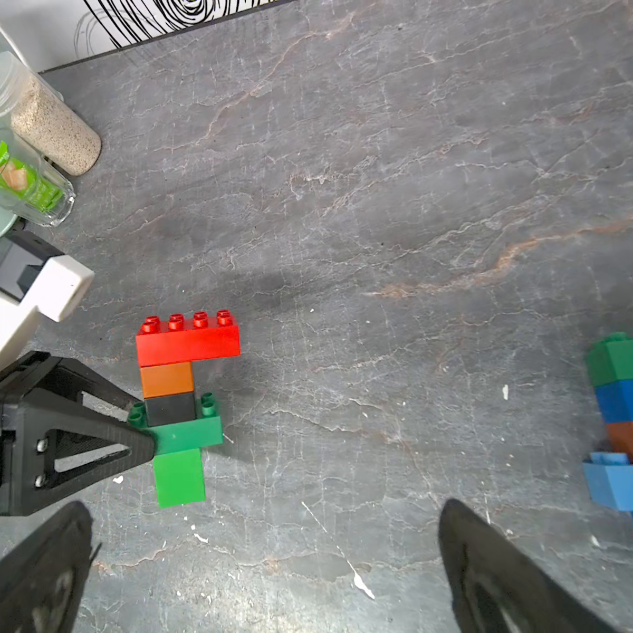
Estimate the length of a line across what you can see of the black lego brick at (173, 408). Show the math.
Physical size ≈ 3.2 cm
Edges: (146, 412), (195, 405)
Size in pixels = √((195 - 146)² + (412 - 405)²) = 49 px
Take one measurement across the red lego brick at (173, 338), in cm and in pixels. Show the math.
Physical size ≈ 6.6 cm
Edges: (136, 343), (238, 331)
Size in pixels = √((238 - 136)² + (343 - 331)²) = 103 px
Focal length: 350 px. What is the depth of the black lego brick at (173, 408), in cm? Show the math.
Depth = focal length · physical size / size in pixels = 350 · 3.2 / 49 = 22.9 cm
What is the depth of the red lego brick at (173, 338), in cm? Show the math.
Depth = focal length · physical size / size in pixels = 350 · 6.6 / 103 = 22.4 cm
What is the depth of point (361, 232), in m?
0.301
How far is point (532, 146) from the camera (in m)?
0.266
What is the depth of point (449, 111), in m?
0.300
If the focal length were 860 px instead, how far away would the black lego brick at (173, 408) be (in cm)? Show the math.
Depth = focal length · physical size / size in pixels = 860 · 3.2 / 49 = 56.2 cm
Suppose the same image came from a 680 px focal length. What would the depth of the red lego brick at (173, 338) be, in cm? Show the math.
Depth = focal length · physical size / size in pixels = 680 · 6.6 / 103 = 43.6 cm
